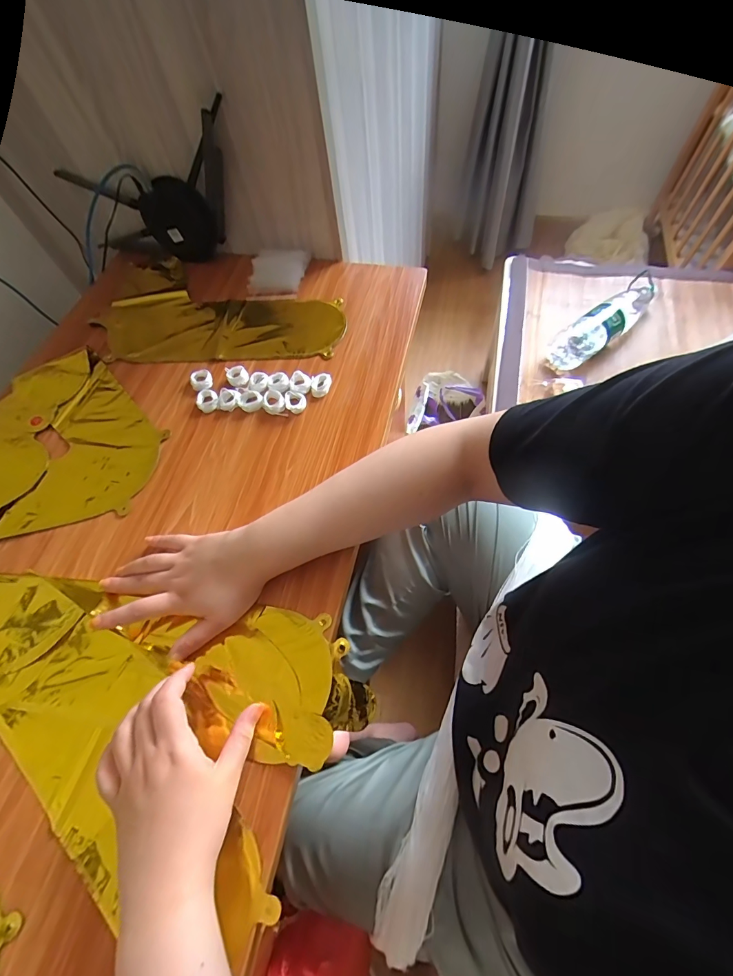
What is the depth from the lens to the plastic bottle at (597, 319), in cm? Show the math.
Edge pixels: (546, 366), (655, 286)
Physical size across the line of sight ≈ 31.9 cm
Size in pixels = √((655 − 546)² + (366 − 286)²) = 135 px
Focal length ≈ 400 px
Depth = focal length × physical size ÷ size in pixels = 400 × 31.9 ÷ 135 = 94.5 cm
